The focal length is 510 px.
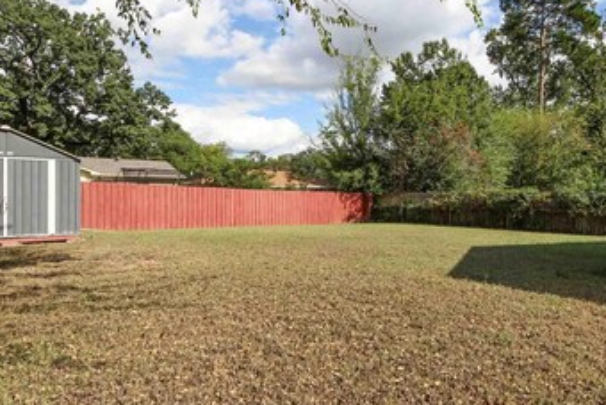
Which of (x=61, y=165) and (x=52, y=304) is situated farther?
(x=61, y=165)

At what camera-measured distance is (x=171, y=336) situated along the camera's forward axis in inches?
175

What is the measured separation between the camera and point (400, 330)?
4.40 metres

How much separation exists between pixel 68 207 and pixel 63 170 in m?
0.93

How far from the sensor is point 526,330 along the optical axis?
4.29m

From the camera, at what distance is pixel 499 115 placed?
26.2 meters

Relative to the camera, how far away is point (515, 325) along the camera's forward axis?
175 inches

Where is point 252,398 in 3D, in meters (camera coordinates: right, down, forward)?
(-0.30, 1.19, 3.14)

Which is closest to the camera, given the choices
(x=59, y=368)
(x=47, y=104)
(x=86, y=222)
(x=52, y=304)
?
(x=59, y=368)

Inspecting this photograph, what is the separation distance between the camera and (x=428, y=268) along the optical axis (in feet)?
25.7

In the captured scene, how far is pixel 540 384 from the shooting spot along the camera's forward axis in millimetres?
3147

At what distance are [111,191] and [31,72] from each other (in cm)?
2312

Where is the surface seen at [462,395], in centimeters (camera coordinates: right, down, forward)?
(97, 116, 305)

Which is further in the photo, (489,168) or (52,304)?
(489,168)

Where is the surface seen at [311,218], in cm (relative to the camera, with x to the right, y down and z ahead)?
(40, 68, 2227)

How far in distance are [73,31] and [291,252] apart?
32.2 meters

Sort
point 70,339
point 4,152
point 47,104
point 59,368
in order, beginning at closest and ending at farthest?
1. point 59,368
2. point 70,339
3. point 4,152
4. point 47,104

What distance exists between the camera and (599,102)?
86.9 ft

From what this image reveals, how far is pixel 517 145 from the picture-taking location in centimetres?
2409

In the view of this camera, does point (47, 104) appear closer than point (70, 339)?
No

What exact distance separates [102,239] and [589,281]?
1078 centimetres

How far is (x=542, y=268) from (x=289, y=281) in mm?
4071

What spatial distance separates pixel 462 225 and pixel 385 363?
708 inches
